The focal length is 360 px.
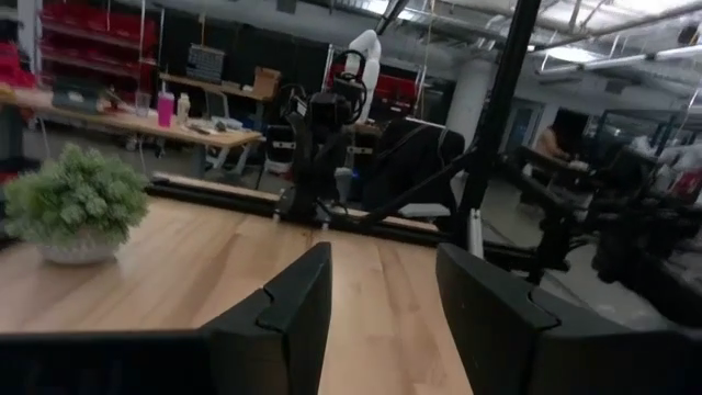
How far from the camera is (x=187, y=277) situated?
48.9 cm

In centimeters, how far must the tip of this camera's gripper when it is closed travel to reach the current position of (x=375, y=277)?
52.1

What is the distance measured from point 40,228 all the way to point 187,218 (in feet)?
0.932

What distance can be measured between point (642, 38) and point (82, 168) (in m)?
5.157

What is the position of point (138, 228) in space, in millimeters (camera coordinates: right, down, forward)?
(-365, 48, 601)

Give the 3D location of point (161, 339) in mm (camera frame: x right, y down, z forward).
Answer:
(-20, 14, 36)

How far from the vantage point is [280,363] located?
5.7 centimetres

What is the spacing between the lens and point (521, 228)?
378.5 cm

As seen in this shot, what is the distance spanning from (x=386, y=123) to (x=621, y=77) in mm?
3931

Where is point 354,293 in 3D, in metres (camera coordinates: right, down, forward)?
(0.002, 0.143, 0.546)

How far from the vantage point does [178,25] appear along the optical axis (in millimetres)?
4099

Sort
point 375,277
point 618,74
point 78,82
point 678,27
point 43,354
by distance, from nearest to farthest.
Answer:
1. point 43,354
2. point 375,277
3. point 78,82
4. point 678,27
5. point 618,74

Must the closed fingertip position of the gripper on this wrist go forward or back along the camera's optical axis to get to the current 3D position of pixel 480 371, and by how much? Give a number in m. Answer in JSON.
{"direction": "back", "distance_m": 0.031}

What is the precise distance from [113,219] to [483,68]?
15.975ft

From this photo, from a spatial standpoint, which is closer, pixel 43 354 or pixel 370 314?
pixel 43 354

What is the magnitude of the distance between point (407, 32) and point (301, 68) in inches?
58.07

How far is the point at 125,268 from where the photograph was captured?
478 millimetres

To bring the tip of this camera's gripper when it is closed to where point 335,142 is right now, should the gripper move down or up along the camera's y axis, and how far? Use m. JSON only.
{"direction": "up", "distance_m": 0.116}

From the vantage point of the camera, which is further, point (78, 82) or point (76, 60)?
point (76, 60)

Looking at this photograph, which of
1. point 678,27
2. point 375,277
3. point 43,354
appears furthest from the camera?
point 678,27

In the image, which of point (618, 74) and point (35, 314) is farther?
point (618, 74)

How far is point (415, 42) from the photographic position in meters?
4.598

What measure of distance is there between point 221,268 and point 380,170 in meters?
1.531

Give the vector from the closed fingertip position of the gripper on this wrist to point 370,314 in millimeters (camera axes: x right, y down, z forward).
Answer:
(13, 140, 387)

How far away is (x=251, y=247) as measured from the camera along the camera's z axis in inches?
24.64

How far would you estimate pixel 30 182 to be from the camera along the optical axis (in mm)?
405

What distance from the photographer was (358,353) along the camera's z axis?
0.410 m
